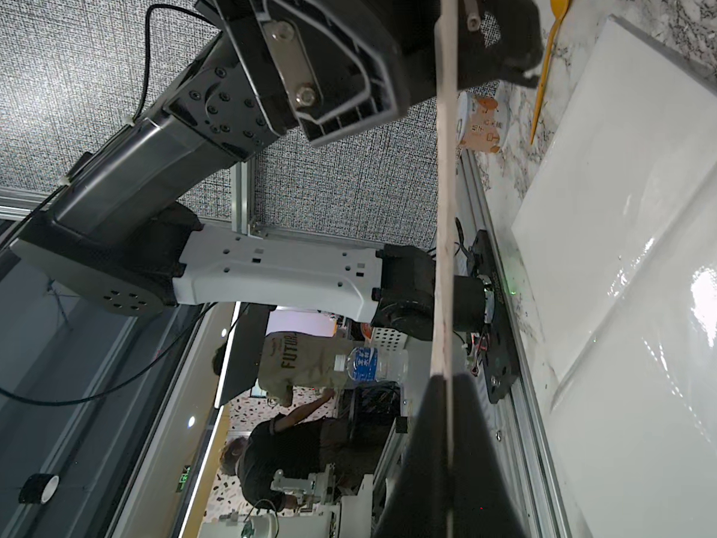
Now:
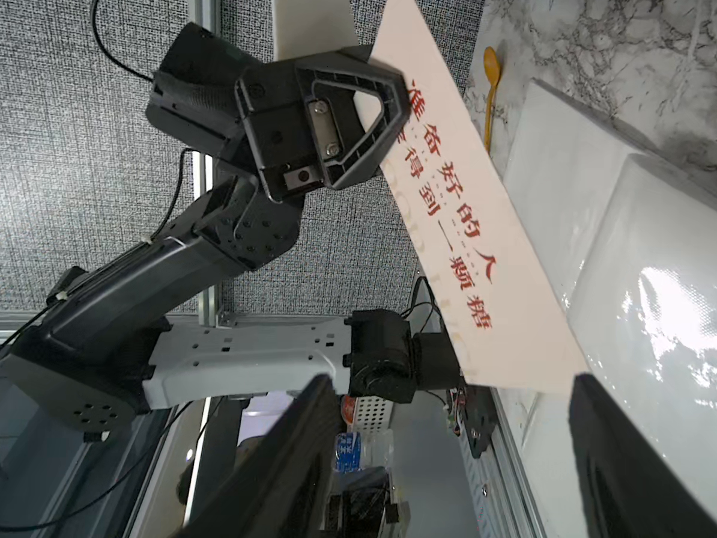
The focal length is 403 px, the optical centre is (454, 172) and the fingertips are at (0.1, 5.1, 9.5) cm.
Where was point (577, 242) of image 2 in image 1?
[649, 219]
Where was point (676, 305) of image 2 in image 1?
out of view
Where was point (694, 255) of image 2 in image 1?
out of view
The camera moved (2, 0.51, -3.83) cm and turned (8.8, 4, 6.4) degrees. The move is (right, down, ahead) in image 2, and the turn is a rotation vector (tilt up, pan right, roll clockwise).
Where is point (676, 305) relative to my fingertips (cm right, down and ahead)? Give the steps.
Same point in image 1: out of view, so can't triangulate
Depth ≈ 20.5 cm
Right of the camera ≈ 11.3 cm
Down from the camera ≈ 6.3 cm
From the fingertips = (right, down, depth) − fingertips = (11.3, 6.3, 20.5) − (0.1, 5.1, 9.5) = (11.2, 1.2, 11.0) cm
Would closing now pinch that exact spot? no
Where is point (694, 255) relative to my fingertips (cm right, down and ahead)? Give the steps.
Same point in image 1: out of view, so can't triangulate
Depth ≈ 19.5 cm
Right of the camera ≈ 11.6 cm
Down from the camera ≈ 3.8 cm
From the fingertips = (right, down, depth) − fingertips = (11.6, 3.8, 19.5) − (0.1, 5.1, 9.5) = (11.5, -1.3, 10.0) cm
Would closing now pinch that exact spot? no
